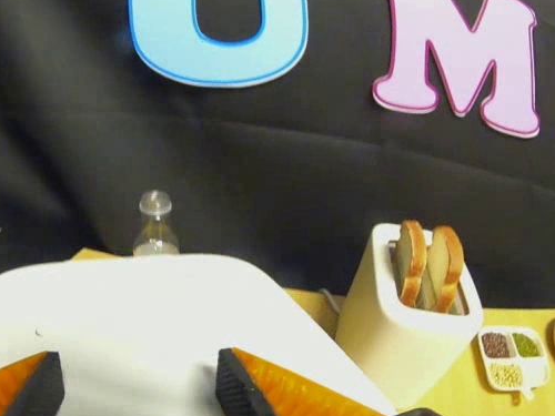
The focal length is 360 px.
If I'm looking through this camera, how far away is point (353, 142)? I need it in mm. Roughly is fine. 552 millimetres
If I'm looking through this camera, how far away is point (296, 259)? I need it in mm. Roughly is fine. 639 millimetres
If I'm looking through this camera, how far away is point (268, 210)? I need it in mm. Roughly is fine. 602 millimetres
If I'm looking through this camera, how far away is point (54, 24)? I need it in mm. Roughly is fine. 435 millimetres
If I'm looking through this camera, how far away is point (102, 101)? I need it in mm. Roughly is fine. 505 millimetres
